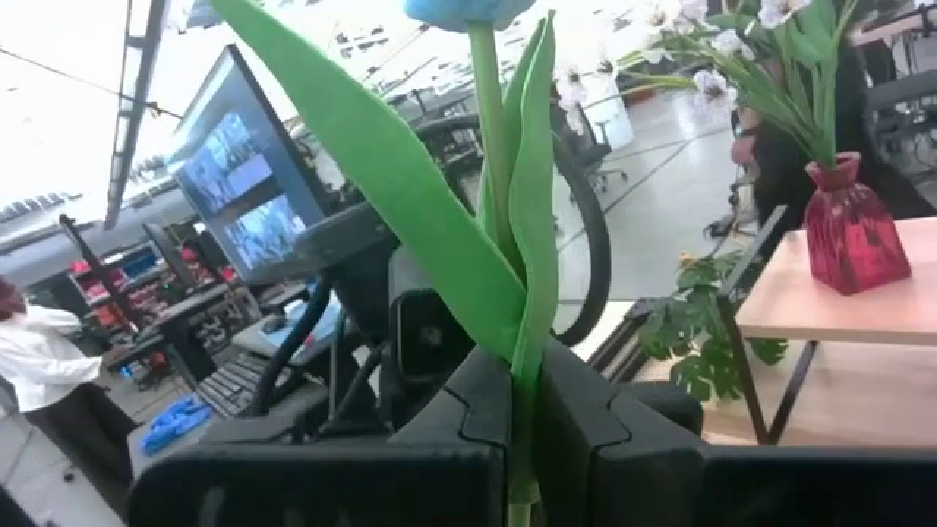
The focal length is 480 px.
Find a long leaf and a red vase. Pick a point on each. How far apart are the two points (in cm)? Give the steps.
Long leaf: at (369, 139), depth ≈ 8.9 cm
Red vase: at (854, 243), depth ≈ 39.4 cm
Difference across the image ≈ 34.1 cm
Depth difference = 39.4 - 8.9 = 30.5 cm
Total distance = √(difference across the image² + depth difference²) = √(34.1² + 30.5²) = 45.7 cm
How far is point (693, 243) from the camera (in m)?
2.945
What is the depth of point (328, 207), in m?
0.833
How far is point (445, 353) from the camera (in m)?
0.208
